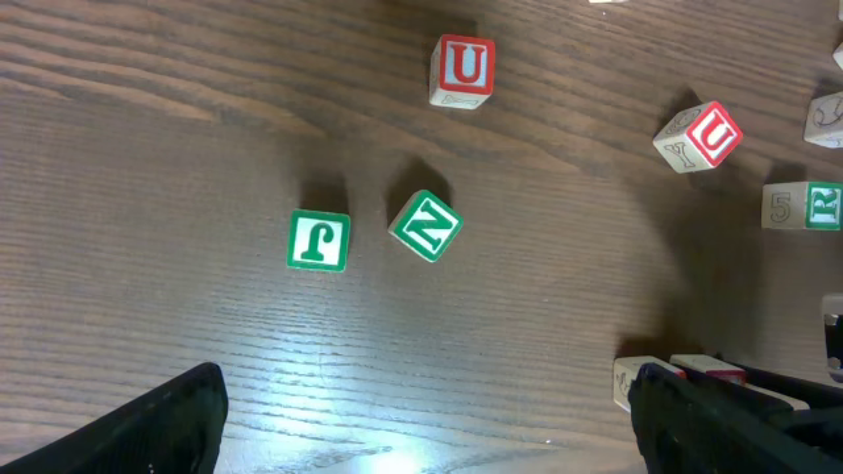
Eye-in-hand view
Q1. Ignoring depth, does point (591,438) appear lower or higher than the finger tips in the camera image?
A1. lower

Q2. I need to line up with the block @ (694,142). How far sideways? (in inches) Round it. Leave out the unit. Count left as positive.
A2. -6

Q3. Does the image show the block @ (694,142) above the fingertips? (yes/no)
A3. yes

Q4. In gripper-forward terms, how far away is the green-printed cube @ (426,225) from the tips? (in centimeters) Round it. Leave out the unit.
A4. 14

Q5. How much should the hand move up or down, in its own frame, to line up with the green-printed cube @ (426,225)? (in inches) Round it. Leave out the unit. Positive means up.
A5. -1

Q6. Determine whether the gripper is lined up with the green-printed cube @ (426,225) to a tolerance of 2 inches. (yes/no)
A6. yes

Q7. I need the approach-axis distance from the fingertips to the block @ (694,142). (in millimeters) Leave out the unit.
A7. 183

